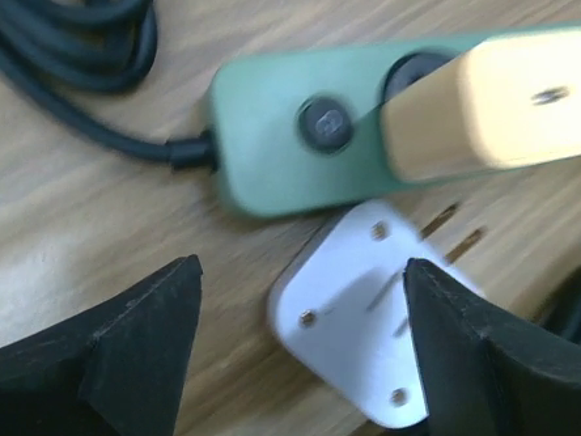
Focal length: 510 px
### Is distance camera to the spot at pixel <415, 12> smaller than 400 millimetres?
yes

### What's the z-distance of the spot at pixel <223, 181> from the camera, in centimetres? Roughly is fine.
14 centimetres

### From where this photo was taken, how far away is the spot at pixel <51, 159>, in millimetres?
154 millimetres

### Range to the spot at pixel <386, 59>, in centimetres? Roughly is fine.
15 centimetres

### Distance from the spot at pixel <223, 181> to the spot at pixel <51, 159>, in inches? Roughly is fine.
2 inches

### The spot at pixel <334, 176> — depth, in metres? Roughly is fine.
0.14 metres

